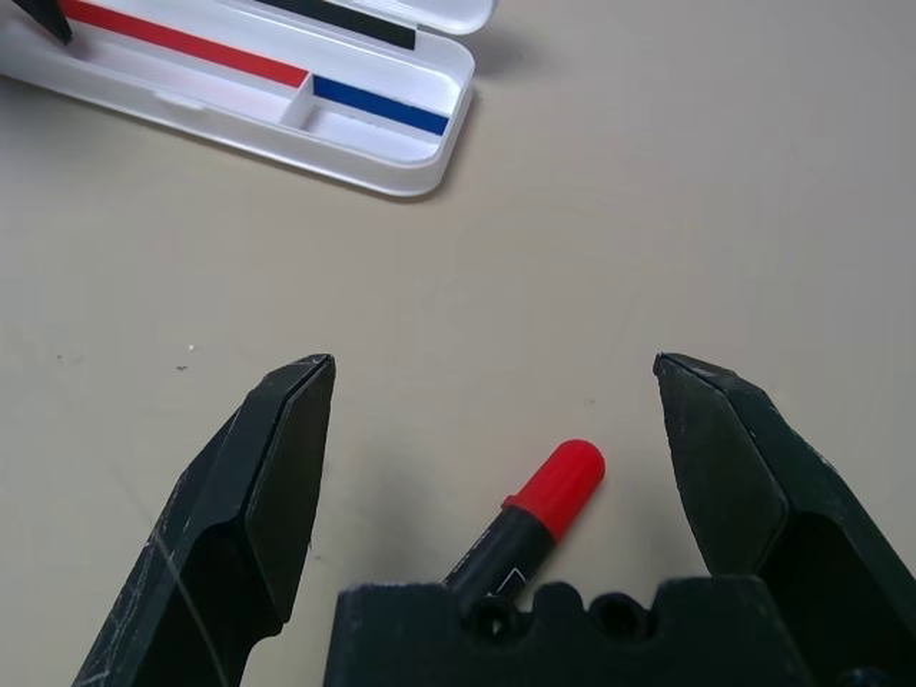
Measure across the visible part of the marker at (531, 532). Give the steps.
Actual span: about 1.7 cm
Edge pixels: (501, 509), (552, 549)
Apparent span = sqrt((552 - 501)^2 + (549 - 509)^2) = 65 px
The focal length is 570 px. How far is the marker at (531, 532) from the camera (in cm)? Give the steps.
Distance = focal length * actual span / apparent span = 570 * 1.7 / 65 = 14.9 cm
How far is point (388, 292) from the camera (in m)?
0.20
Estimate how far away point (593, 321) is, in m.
0.20
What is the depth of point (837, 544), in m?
0.07
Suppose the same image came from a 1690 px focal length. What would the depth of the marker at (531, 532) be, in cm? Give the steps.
Distance = focal length * actual span / apparent span = 1690 * 1.7 / 65 = 44.2 cm
